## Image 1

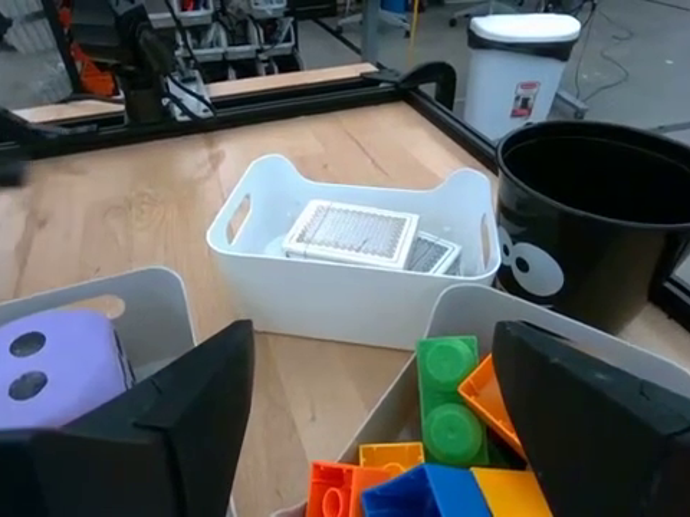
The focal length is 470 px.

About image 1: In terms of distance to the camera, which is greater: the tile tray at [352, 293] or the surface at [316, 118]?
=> surface at [316, 118]
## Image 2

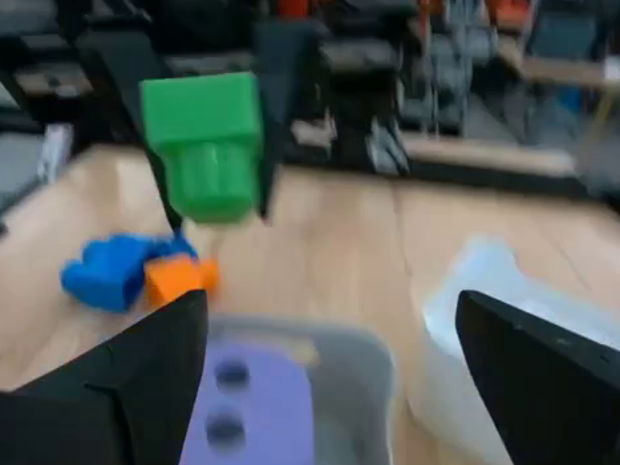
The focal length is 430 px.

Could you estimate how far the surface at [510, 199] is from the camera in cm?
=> 58.5
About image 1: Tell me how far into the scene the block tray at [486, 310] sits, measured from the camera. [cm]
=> 27.5
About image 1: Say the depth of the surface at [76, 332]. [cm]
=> 24.3
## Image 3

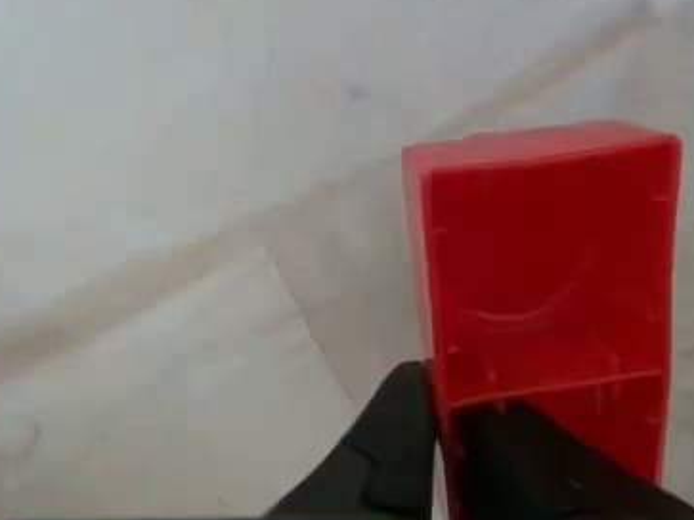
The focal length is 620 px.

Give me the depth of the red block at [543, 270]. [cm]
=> 8.2
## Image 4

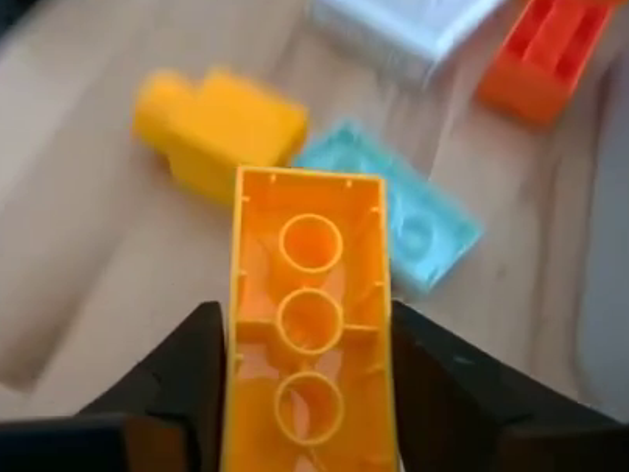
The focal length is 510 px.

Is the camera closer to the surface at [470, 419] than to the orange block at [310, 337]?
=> yes
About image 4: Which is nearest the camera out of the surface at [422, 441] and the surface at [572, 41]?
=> surface at [422, 441]
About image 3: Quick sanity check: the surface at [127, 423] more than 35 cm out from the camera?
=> no
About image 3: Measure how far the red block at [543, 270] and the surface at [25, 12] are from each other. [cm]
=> 12.4
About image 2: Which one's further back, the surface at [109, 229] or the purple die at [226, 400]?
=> surface at [109, 229]
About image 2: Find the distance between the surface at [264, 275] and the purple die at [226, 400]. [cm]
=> 20.9
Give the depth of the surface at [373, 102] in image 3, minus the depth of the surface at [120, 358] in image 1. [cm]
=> -13.0
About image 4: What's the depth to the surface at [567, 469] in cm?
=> 5.2
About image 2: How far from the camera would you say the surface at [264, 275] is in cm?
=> 39.9
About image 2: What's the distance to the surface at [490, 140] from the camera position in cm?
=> 314.8
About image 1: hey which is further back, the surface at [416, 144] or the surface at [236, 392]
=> surface at [416, 144]
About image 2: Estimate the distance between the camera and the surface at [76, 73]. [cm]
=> 18.4
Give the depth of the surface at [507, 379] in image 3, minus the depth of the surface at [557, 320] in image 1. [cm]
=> -17.3
